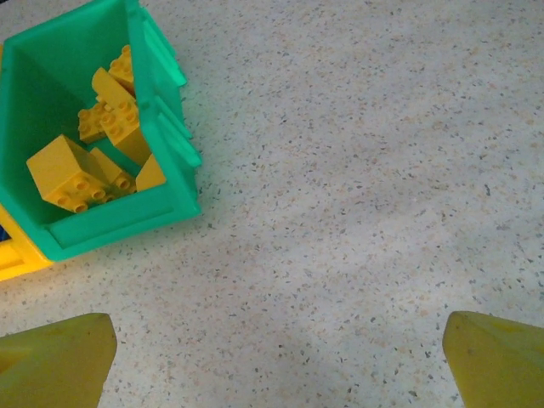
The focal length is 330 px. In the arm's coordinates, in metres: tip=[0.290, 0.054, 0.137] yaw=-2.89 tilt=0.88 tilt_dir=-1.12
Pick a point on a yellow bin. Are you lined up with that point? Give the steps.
Yellow bin: at (13, 259)
Going straight down, the gripper lands at: (327, 339)
Error right in the picture ≈ -0.222 m
Error up in the picture ≈ 0.056 m
Picture right, in the arm's axes = (cos(yaw), sin(yaw)) = (cos(-2.89), sin(-2.89)) = (-0.969, -0.249)
Picture up, in the arm's axes = (-sin(yaw), cos(yaw)) = (0.249, -0.969)
Move = error right × picture right + error up × picture up = -0.222 × (-0.969, -0.249) + 0.056 × (0.249, -0.969) = (0.229, 0.001) m
New position = tip + move = (0.290, 0.054) + (0.229, 0.001) = (0.519, 0.055) m
Length of the move = √(0.229² + 0.001²) = 0.229 m
Lined up (within 0.02 m)? 0.229 ≥ 0.02, so no
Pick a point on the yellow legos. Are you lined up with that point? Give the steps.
Yellow legos: at (72, 174)
Going straight down, the gripper lands at: (327, 339)
Error right in the picture ≈ -0.152 m
Error up in the picture ≈ 0.101 m
Picture right, in the arm's axes = (cos(yaw), sin(yaw)) = (cos(-2.89), sin(-2.89)) = (-0.969, -0.249)
Picture up, in the arm's axes = (-sin(yaw), cos(yaw)) = (0.249, -0.969)
Move = error right × picture right + error up × picture up = -0.152 × (-0.969, -0.249) + 0.101 × (0.249, -0.969) = (0.172, -0.060) m
New position = tip + move = (0.290, 0.054) + (0.172, -0.060) = (0.462, -0.006) m
Length of the move = √(0.172² + (-0.060)²) = 0.182 m
Lined up (within 0.02 m)? 0.182 ≥ 0.02, so no
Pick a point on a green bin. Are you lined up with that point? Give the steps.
Green bin: at (110, 217)
Going straight down, the gripper lands at: (327, 339)
Error right in the picture ≈ -0.139 m
Error up in the picture ≈ 0.079 m
Picture right, in the arm's axes = (cos(yaw), sin(yaw)) = (cos(-2.89), sin(-2.89)) = (-0.969, -0.249)
Picture up, in the arm's axes = (-sin(yaw), cos(yaw)) = (0.249, -0.969)
Move = error right × picture right + error up × picture up = -0.139 × (-0.969, -0.249) + 0.079 × (0.249, -0.969) = (0.154, -0.042) m
New position = tip + move = (0.290, 0.054) + (0.154, -0.042) = (0.444, 0.012) m
Length of the move = √(0.154² + (-0.042)²) = 0.160 m
Lined up (within 0.02 m)? 0.160 ≥ 0.02, so no
